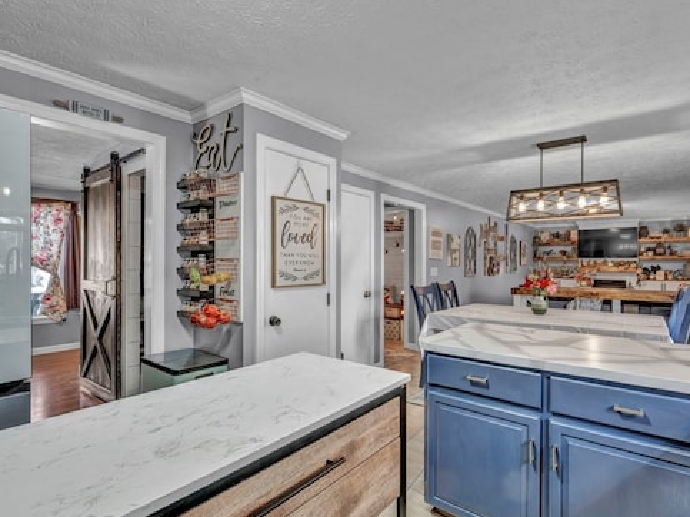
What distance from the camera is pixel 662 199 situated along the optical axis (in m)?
5.66

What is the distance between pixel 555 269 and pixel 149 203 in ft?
32.3

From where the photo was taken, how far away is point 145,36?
190cm

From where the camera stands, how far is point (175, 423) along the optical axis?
1068mm

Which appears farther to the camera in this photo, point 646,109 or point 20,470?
point 646,109

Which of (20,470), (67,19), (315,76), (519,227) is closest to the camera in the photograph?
(20,470)

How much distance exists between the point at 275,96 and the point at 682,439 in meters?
2.66

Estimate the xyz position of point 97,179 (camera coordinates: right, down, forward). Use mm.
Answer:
(-2222, -722, 3716)

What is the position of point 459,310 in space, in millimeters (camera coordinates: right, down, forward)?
(1202, 540, 3812)

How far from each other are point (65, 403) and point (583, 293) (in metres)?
5.59

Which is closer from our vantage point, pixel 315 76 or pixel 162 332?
pixel 315 76

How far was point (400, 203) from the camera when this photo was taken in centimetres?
495

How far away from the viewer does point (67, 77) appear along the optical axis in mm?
2316

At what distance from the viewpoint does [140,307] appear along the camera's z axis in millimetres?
3448

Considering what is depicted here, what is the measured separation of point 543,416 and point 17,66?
3.11 meters

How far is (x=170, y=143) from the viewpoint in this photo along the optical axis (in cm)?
278

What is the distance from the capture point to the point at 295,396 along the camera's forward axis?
1.23 metres

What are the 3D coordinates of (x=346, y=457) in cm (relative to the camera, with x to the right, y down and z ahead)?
(1, 60, 114)

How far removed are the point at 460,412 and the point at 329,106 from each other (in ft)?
6.79

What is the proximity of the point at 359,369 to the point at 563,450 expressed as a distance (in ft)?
2.98

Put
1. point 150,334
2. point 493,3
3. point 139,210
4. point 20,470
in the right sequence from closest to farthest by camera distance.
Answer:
point 20,470, point 493,3, point 150,334, point 139,210

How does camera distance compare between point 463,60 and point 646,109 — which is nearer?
point 463,60

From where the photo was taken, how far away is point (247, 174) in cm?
249
